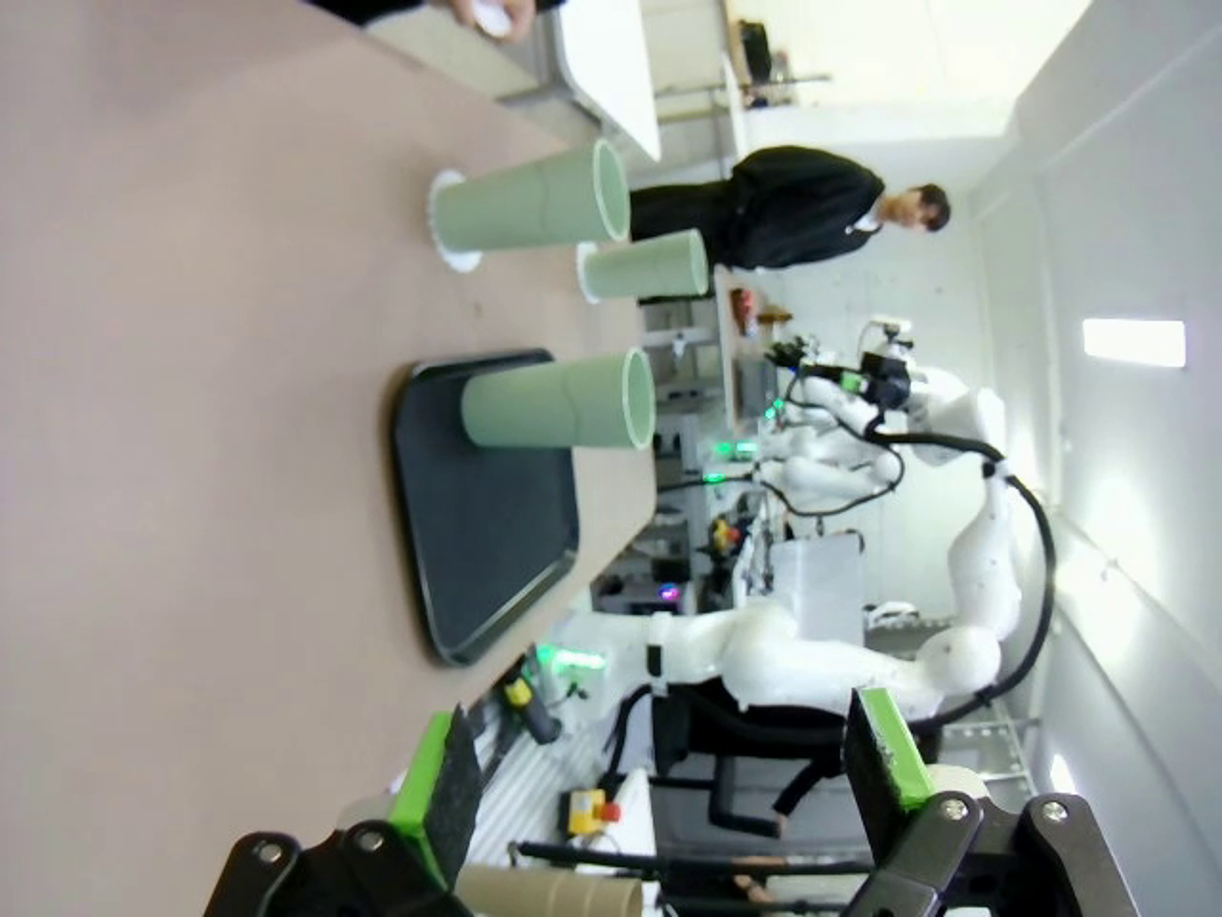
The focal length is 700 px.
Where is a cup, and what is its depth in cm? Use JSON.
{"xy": [596, 400], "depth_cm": 56.8}
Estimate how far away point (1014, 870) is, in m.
0.08
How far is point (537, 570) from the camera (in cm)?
76.2
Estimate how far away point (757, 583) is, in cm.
275.0
